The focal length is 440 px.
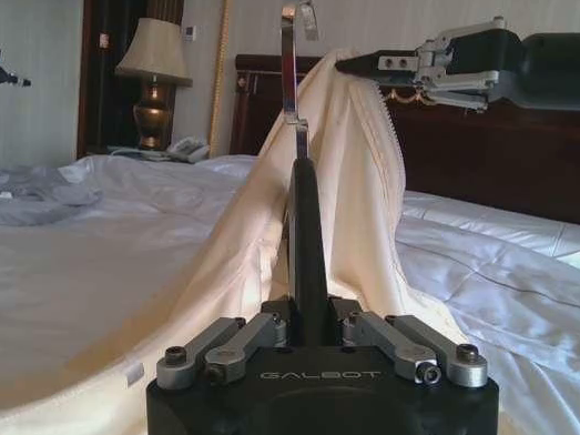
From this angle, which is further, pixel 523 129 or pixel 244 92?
pixel 244 92

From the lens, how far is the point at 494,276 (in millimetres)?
853

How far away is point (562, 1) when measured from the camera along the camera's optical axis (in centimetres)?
152.1

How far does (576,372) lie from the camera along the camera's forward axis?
0.589m

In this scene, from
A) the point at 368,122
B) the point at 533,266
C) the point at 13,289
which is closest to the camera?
the point at 368,122

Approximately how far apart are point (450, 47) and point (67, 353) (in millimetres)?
493

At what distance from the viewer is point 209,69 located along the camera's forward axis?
2.543 meters

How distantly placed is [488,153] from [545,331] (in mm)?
1117

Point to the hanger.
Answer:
(290, 68)

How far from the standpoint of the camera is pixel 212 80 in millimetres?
2533

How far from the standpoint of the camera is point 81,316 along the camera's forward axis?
0.568 meters

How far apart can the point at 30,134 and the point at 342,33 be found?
2503 mm

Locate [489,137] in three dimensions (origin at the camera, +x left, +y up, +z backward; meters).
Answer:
(-0.749, 0.303, -1.640)

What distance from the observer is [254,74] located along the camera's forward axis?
226.6 centimetres

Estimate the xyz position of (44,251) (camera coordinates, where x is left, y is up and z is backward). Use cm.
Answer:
(43.0, -5.9, -75.7)

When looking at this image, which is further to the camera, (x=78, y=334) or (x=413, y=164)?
(x=413, y=164)

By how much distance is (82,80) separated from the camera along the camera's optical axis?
3.361 m

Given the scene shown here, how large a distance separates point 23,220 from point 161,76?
5.517ft
